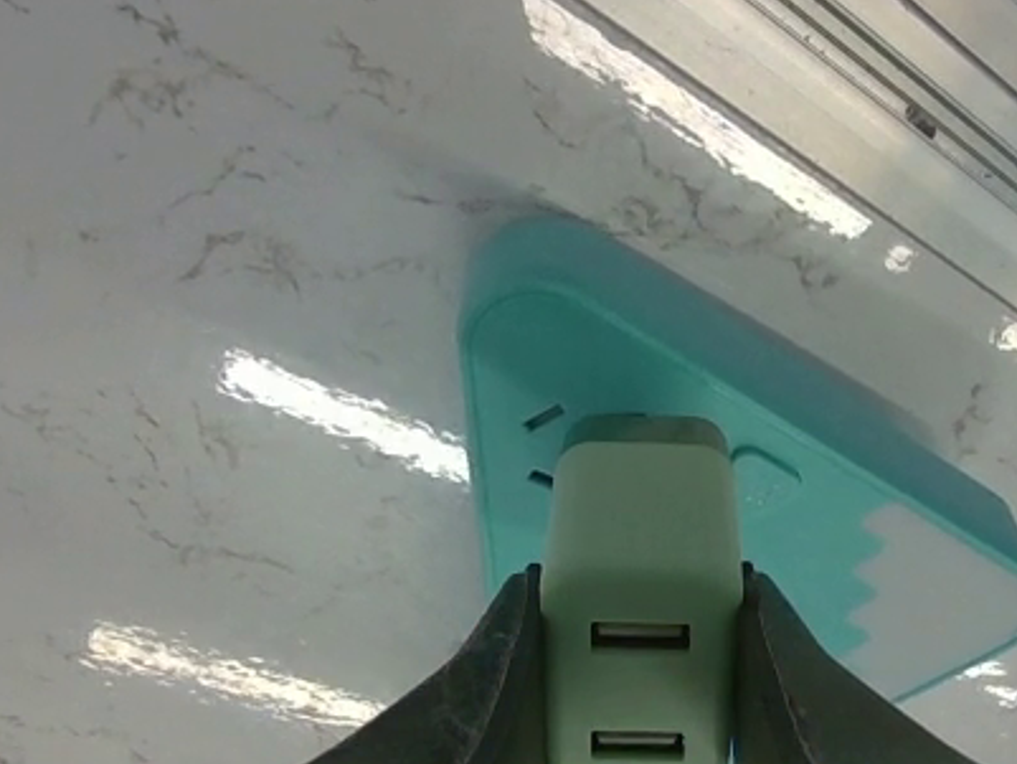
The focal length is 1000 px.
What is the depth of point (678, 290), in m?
0.20
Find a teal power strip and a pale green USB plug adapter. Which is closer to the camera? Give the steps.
Teal power strip: pixel (579, 331), depth ≈ 17.3 cm
Pale green USB plug adapter: pixel (642, 552), depth ≈ 13.0 cm
Compare the depths: 13.0 < 17.3
Answer: pale green USB plug adapter
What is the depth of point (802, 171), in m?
0.20
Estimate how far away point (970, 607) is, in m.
0.23
